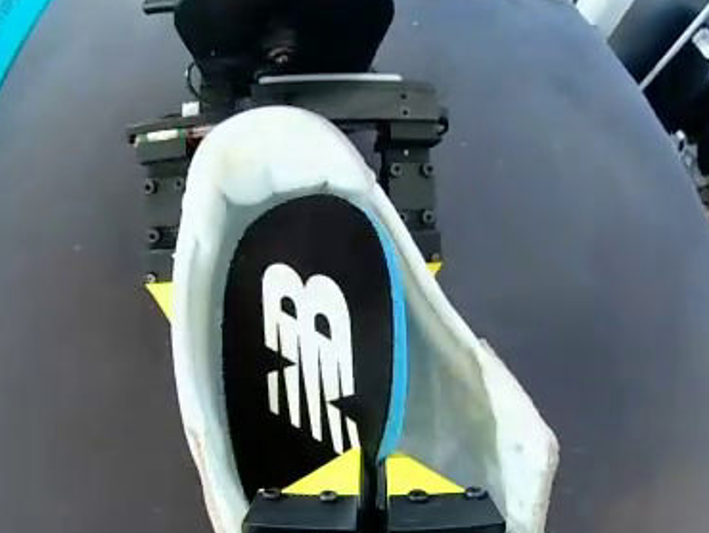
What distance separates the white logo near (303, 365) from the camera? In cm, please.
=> about 11.7 centimetres
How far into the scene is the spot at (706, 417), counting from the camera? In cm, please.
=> about 20.0 centimetres
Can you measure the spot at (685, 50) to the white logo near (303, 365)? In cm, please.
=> about 204.4 centimetres
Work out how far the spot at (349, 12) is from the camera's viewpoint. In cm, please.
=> about 10.4 centimetres
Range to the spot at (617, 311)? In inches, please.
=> about 8.8 inches
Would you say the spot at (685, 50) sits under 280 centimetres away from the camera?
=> yes
